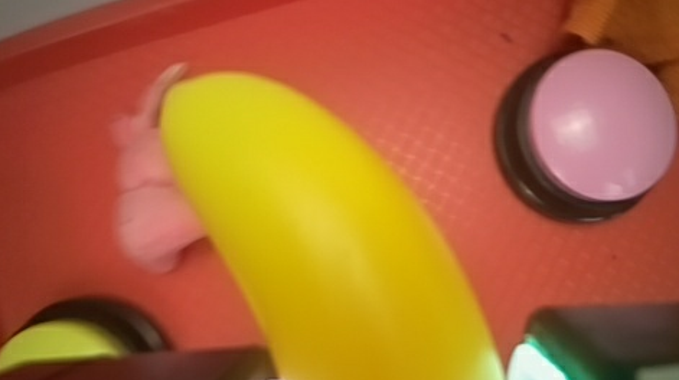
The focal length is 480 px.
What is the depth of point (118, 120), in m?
0.224
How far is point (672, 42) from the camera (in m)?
0.209
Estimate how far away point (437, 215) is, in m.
0.236
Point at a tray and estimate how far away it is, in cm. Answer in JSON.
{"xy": [405, 25], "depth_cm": 24.1}
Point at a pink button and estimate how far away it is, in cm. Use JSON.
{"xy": [601, 111], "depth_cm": 20.7}
